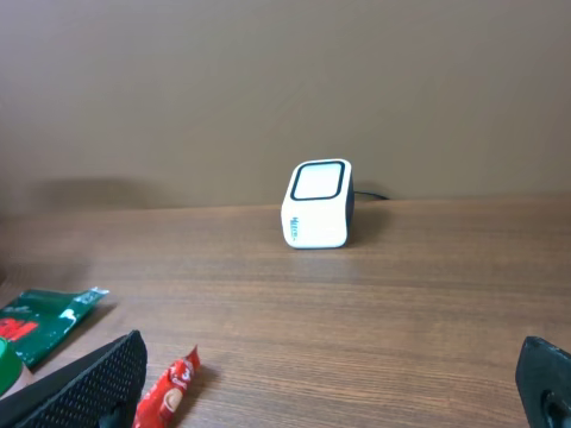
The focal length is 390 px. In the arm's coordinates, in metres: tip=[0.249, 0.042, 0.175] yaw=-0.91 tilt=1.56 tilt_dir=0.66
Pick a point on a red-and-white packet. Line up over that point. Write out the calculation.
Red-and-white packet: pixel (157, 408)
Going straight down, the gripper lands: below the picture
Error right in the picture ≈ -0.162 m
Error up in the picture ≈ 0.134 m
Picture right, in the arm's axes = (cos(yaw), sin(yaw)) = (cos(-0.91), sin(-0.91)) = (0.614, -0.790)
Picture up, in the arm's axes = (-sin(yaw), cos(yaw)) = (0.790, 0.614)
Move = error right × picture right + error up × picture up = -0.162 × (0.614, -0.790) + 0.134 × (0.790, 0.614) = (0.006, 0.210) m
Goal = tip + move = (0.249, 0.042) + (0.006, 0.210) = (0.255, 0.252) m
Distance to move = √(0.006² + 0.210²) = 0.210 m
Lined up before moving (within 0.02 m)? 0.210 ≥ 0.02, so no
